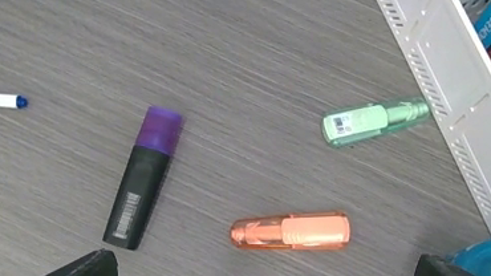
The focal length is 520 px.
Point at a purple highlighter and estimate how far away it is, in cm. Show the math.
Location: (143, 175)
Opposite edges: (119, 247), (168, 108)
Apparent span = sqrt((168 - 119)**2 + (247 - 108)**2) = 147 px
Physical span ~ 10.6 cm
Distance from the camera = focal length * physical span / apparent span = 520 * 10.6 / 147 = 37.5 cm
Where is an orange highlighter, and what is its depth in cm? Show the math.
Location: (289, 232)
Opposite edges: (230, 236), (349, 229)
Apparent span = sqrt((349 - 230)**2 + (236 - 229)**2) = 119 px
Physical span ~ 8.5 cm
Distance from the camera = focal length * physical span / apparent span = 520 * 8.5 / 119 = 37.1 cm
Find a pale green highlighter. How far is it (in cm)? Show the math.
Location: (374, 122)
Opposite edges: (322, 133), (428, 106)
Apparent span = sqrt((428 - 322)**2 + (133 - 106)**2) = 109 px
Physical span ~ 8.7 cm
Distance from the camera = focal length * physical span / apparent span = 520 * 8.7 / 109 = 41.5 cm
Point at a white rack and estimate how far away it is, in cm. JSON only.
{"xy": [443, 56], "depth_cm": 36.9}
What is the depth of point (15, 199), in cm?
37.3
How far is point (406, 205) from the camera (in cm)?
39.5
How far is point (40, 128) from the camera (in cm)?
38.7
